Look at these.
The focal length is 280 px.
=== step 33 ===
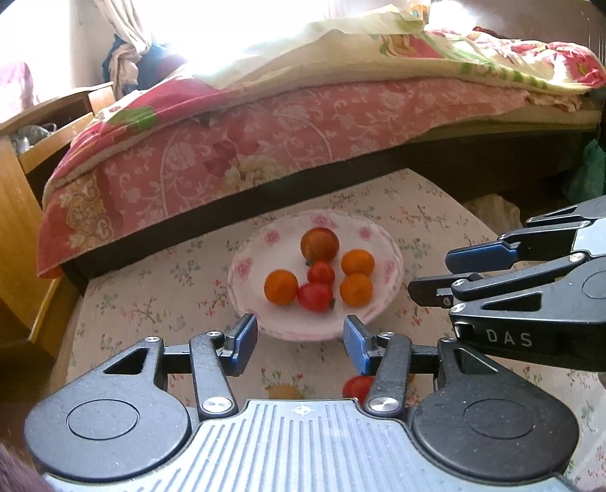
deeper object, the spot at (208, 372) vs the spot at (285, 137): The spot at (285, 137).
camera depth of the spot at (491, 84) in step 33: 0.405 m.
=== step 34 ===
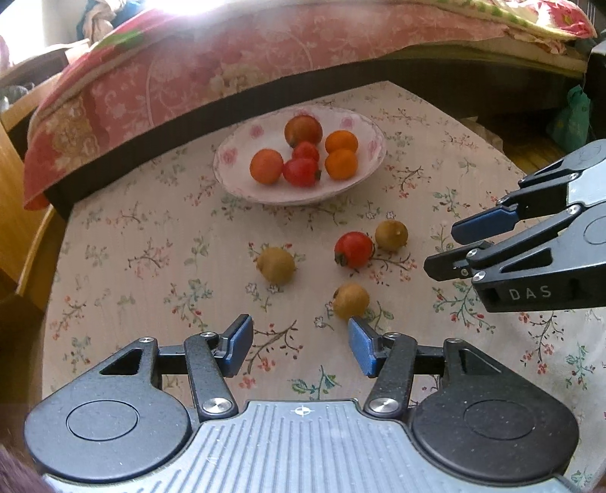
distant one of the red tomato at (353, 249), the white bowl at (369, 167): The white bowl.
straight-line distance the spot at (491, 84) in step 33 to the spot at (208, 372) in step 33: 0.658 m.
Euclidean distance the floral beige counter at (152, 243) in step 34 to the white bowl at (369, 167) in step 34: 0.232 m.
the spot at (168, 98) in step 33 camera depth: 0.307 m.
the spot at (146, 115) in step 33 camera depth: 0.300 m.
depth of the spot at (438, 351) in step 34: 0.097 m.
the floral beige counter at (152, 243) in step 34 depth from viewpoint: 0.266 m.
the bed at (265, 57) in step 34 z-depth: 0.329 m.
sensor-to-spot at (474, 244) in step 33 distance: 0.311 m.
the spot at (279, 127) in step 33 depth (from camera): 0.362 m.
